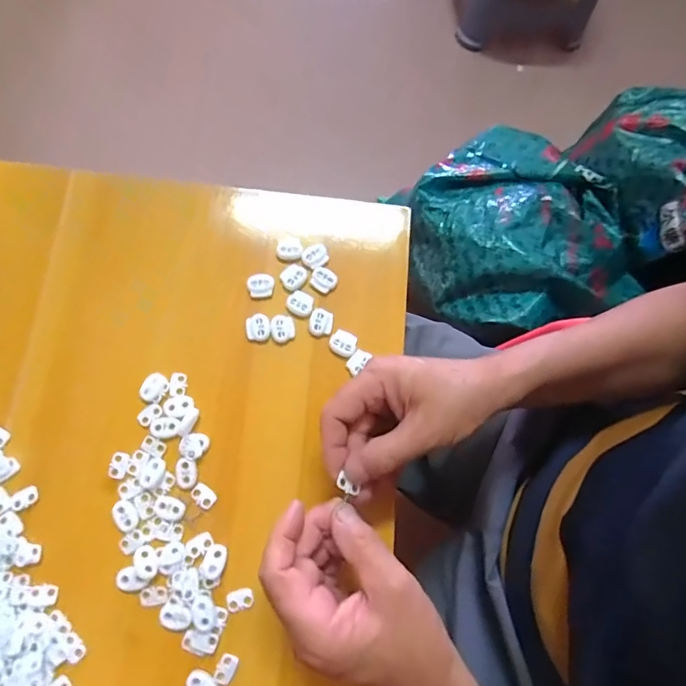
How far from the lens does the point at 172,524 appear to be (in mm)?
344

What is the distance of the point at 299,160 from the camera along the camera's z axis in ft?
5.201

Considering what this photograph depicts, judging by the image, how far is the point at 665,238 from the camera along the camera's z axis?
2.265ft

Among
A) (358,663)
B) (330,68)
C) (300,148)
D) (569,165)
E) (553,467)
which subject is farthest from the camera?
(300,148)

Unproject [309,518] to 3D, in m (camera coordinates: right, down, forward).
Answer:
(-0.022, 0.113, 0.303)

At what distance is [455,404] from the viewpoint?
0.304 metres

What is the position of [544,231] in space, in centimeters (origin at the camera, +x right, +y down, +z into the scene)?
(29.3, -16.3, 68.4)

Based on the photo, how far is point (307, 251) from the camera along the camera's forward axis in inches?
15.81

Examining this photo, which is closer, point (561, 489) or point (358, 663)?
point (358, 663)

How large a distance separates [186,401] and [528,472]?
12.21 inches

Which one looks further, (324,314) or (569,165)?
(569,165)

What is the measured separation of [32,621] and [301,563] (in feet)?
0.646

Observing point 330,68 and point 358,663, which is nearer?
point 358,663

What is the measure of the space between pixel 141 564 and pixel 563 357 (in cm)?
33.1

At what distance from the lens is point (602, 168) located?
754 mm

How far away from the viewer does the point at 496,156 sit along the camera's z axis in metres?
0.724

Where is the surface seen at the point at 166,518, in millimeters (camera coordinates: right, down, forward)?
(-129, 129, 344)

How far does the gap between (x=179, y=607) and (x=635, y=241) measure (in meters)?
0.805

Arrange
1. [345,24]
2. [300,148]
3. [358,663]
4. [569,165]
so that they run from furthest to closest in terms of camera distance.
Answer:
[300,148], [345,24], [569,165], [358,663]

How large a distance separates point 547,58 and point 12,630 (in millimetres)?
1383

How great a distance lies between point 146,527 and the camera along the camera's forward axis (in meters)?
0.343

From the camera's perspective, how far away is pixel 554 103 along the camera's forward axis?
1275 mm

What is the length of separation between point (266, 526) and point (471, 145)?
650mm
